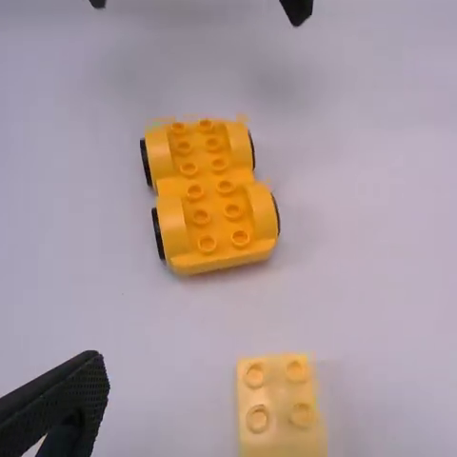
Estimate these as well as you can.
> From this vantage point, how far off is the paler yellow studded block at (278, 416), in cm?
14.3
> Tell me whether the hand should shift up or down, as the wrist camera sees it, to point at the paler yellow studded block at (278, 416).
down
